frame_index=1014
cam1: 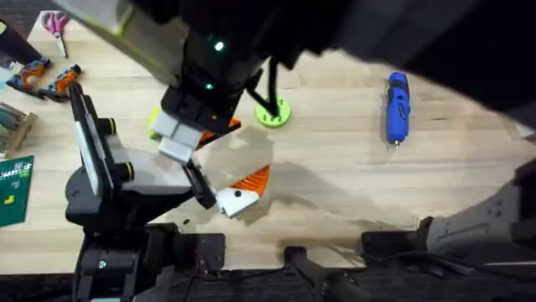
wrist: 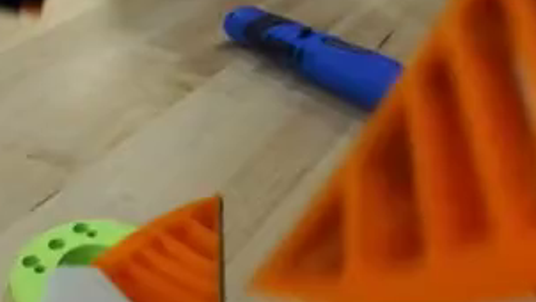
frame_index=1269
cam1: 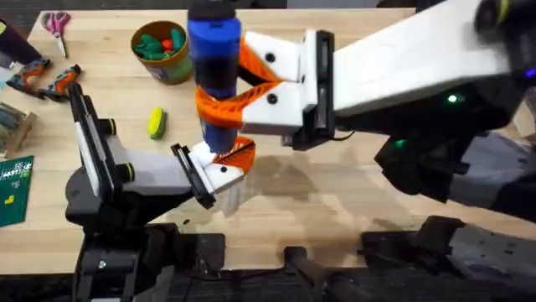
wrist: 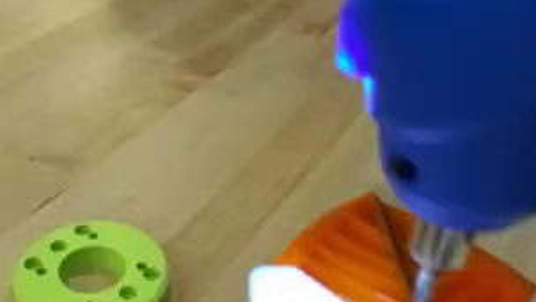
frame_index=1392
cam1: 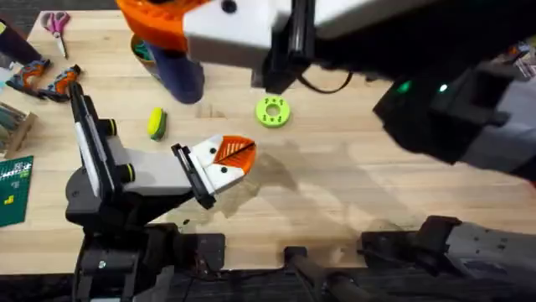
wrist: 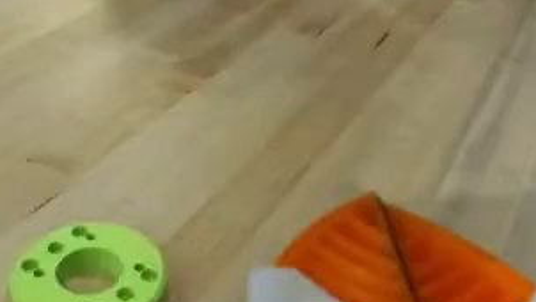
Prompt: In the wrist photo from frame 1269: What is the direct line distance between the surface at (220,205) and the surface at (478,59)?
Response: approximately 36.1 cm

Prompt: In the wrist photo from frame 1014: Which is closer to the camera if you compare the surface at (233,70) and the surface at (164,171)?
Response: the surface at (164,171)

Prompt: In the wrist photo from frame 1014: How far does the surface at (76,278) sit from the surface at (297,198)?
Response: approximately 32.8 cm

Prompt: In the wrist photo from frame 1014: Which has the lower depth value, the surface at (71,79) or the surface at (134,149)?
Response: the surface at (134,149)

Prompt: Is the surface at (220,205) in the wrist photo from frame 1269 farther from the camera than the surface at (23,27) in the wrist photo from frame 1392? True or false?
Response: false

